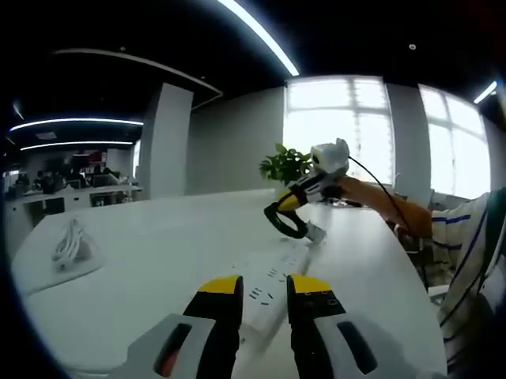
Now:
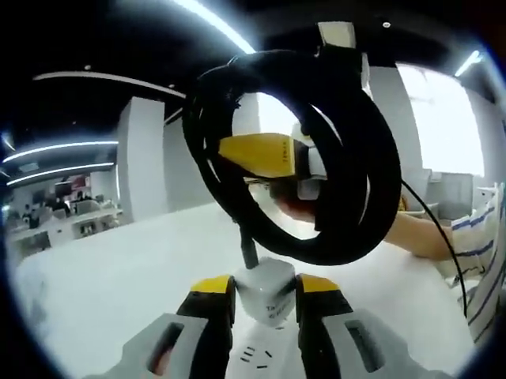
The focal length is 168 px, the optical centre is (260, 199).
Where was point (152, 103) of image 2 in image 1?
[181, 91]
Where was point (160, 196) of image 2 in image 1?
[179, 179]
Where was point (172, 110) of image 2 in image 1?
[200, 100]
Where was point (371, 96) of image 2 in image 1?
[391, 114]
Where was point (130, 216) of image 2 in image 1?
[148, 194]
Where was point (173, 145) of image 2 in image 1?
[198, 133]
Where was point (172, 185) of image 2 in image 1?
[191, 172]
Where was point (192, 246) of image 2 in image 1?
[226, 218]
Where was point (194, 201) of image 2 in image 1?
[210, 189]
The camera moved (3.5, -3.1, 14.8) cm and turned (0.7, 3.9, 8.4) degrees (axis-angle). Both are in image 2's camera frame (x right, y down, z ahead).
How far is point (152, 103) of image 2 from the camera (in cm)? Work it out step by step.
In image 1: (181, 91)
Lens distortion: too large to triangulate
Estimated depth ~ 206.3 cm
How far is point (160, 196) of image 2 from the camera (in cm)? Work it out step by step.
In image 1: (179, 179)
Lens distortion: too large to triangulate
Estimated depth ~ 241.4 cm
